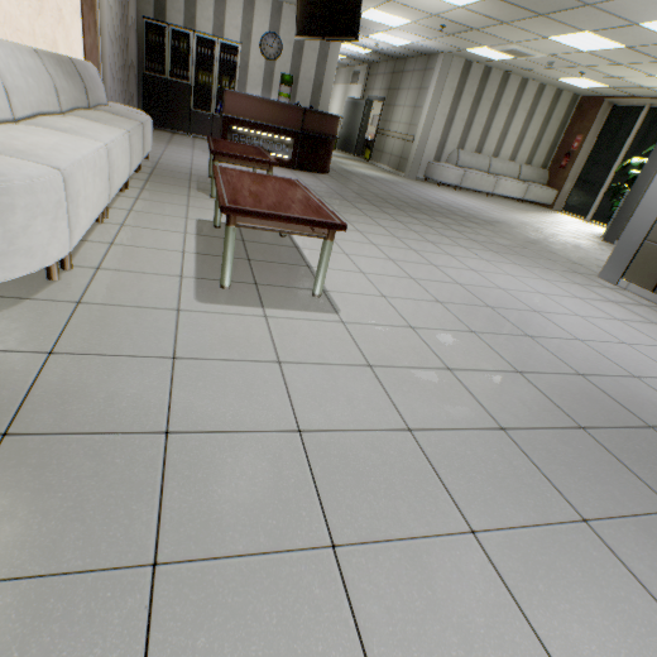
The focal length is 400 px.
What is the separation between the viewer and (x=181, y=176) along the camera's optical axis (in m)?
5.74

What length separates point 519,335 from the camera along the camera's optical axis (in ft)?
10.1

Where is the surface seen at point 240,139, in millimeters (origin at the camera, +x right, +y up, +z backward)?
(-1788, 3777, -8305)

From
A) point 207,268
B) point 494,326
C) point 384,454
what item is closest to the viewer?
point 384,454

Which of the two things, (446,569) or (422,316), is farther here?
(422,316)

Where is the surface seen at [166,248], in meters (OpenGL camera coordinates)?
(-1.25, 0.61, -3.09)

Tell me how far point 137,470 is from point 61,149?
2.12 metres

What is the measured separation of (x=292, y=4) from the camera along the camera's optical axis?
10.2 metres

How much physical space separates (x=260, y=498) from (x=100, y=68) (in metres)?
7.96

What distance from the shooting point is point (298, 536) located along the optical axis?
1182 millimetres

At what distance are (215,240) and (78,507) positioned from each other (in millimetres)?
2739

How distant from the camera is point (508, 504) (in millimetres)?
1498

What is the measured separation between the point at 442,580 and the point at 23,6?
5431 mm

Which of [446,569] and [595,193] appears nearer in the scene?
[446,569]

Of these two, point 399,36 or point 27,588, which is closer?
point 27,588

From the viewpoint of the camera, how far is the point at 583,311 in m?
4.02

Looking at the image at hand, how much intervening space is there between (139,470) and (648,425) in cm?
259

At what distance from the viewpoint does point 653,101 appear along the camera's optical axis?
1136cm

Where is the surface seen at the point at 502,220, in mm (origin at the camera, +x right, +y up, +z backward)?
(3660, 2255, -8874)

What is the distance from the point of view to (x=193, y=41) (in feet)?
31.7

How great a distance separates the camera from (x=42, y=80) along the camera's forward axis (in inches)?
138

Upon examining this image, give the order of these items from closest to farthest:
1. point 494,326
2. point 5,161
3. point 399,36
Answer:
point 5,161
point 494,326
point 399,36

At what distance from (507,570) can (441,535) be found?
0.21 metres
